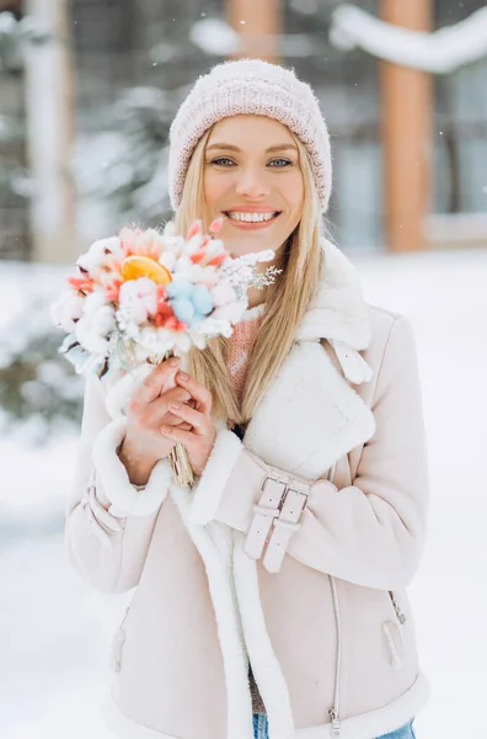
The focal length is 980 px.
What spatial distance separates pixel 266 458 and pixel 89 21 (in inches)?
513

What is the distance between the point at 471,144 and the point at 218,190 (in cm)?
1356

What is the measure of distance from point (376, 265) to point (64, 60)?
200 inches

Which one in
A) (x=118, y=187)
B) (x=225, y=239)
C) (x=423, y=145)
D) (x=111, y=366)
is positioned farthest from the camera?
(x=423, y=145)

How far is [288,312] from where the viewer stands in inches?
61.0

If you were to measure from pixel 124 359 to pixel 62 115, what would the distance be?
12.1 meters

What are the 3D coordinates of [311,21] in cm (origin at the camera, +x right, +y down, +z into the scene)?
(87, -444, 1248)

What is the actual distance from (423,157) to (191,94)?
13.0m

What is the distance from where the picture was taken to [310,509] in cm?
145

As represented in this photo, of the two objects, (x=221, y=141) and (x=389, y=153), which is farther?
(x=389, y=153)

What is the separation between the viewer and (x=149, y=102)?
17.3 ft

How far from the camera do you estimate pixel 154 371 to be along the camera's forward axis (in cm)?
136

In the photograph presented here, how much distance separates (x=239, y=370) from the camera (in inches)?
62.9

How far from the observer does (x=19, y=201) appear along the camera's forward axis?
17.7ft

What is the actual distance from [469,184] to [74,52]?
232 inches

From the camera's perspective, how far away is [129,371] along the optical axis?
1.28 metres

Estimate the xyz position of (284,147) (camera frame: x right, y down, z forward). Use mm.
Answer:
(65, -350, 1540)

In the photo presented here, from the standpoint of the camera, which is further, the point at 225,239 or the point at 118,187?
the point at 118,187

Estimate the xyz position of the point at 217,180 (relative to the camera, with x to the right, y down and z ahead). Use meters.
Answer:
(-0.04, -0.30, 1.53)

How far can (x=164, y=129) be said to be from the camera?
5262mm

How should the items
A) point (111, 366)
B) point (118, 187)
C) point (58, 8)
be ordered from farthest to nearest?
point (58, 8)
point (118, 187)
point (111, 366)

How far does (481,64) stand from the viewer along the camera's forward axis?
13.5 m

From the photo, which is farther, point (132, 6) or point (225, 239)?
point (132, 6)
